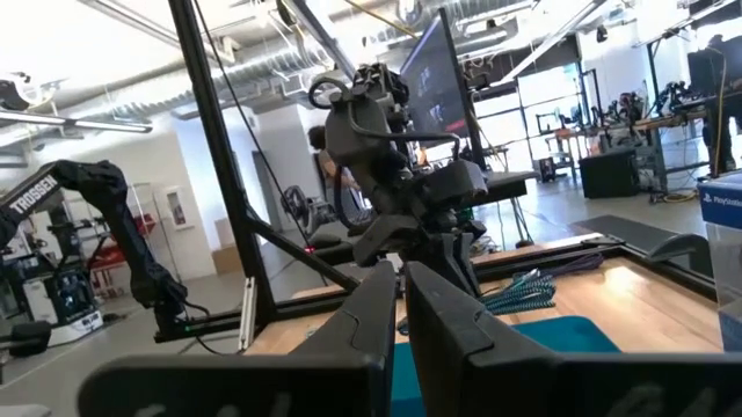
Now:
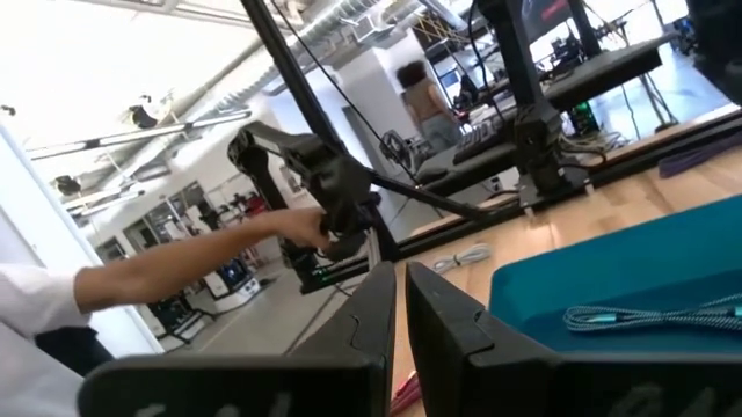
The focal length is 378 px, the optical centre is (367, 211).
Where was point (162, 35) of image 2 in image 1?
[70, 20]
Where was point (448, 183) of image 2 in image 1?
[338, 253]
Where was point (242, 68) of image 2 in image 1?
[155, 83]
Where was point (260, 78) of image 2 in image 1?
[172, 98]
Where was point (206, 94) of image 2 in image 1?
[105, 95]
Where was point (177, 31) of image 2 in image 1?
[91, 23]
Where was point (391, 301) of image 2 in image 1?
on the gripper
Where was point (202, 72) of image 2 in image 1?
[106, 72]
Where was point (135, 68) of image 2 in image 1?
[19, 41]
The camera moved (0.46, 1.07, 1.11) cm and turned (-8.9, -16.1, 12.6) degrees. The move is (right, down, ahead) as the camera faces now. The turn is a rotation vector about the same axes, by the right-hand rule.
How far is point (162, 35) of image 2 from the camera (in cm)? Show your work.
In image 1: (70, 20)
Lens distortion: small
With the camera's turn undone = (70, 20) rotated by (8.9, 16.1, -12.6) degrees = (164, 36)
Parallax in x = 164 − 162 = 2 px, too small to triangulate
Depth by eye ≈ 353.8 cm
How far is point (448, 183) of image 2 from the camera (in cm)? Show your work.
In image 1: (338, 253)
Lens distortion: small
With the camera's turn undone = (338, 253) rotated by (8.9, 16.1, -12.6) degrees = (448, 188)
Parallax in y = 188 − 183 = 5 px, too small to triangulate
Depth by eye ≈ 105.6 cm
